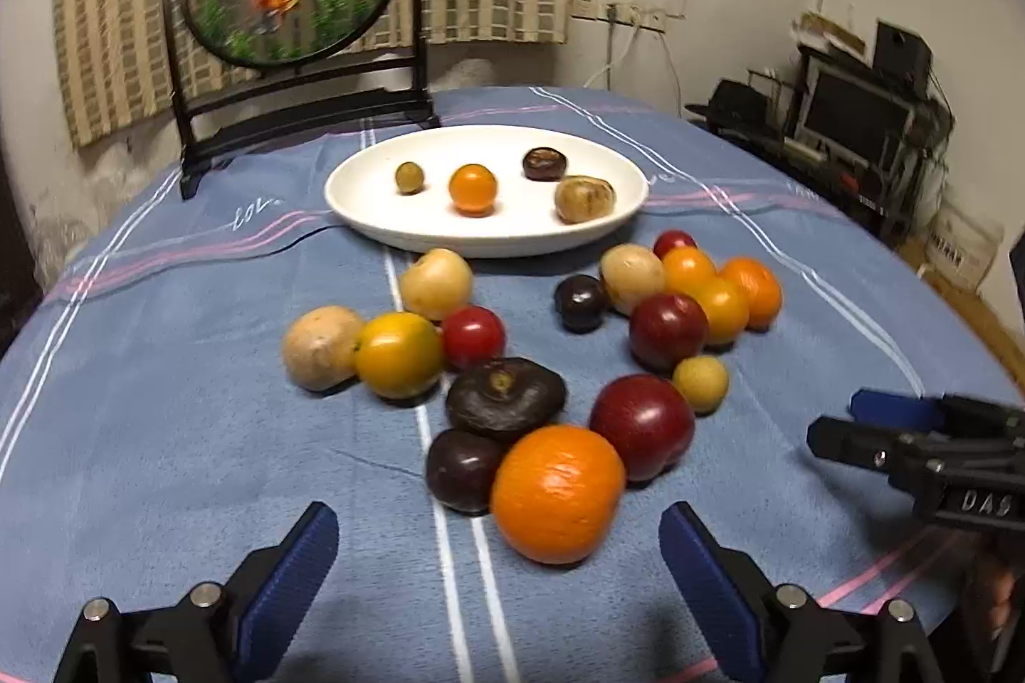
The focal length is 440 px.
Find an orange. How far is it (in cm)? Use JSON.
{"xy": [557, 494], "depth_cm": 12.2}
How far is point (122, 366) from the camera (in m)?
0.207
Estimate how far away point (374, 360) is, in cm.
17.5
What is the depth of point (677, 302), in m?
0.190
